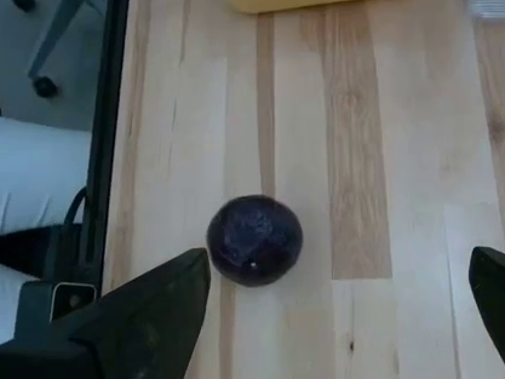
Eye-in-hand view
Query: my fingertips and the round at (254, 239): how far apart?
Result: 15.8 centimetres.
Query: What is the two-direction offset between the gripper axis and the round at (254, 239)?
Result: Left 4.3 centimetres, then down 6.1 centimetres.
